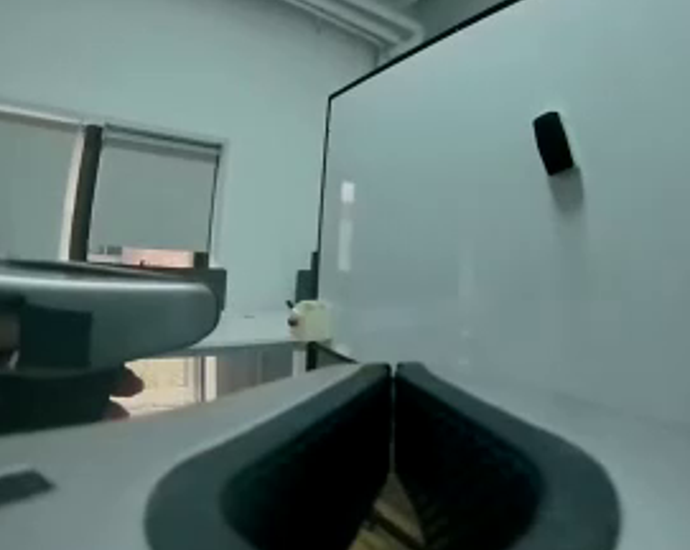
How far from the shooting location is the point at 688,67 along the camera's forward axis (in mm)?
378

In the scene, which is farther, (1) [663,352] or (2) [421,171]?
(2) [421,171]

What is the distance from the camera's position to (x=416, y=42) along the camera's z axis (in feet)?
8.058

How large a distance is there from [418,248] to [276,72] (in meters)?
2.072

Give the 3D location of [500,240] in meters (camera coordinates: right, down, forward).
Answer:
(0.297, -0.058, 0.702)

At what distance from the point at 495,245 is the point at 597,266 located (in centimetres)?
20.7

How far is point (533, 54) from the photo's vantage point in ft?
1.978

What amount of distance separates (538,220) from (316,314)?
753 millimetres

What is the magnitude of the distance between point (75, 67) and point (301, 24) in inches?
60.94

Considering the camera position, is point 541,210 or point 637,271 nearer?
point 637,271

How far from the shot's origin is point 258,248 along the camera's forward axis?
250.9 centimetres

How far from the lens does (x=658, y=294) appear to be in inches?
18.24

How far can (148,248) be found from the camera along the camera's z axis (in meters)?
2.231

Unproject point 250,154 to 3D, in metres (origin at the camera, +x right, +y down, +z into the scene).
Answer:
(-0.626, -0.766, 2.389)

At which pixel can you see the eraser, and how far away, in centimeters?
[553, 143], 56.2 centimeters

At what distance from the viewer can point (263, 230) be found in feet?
8.233

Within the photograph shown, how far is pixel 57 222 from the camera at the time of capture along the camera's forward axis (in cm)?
193.6

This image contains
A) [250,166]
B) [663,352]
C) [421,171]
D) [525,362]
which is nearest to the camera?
[663,352]
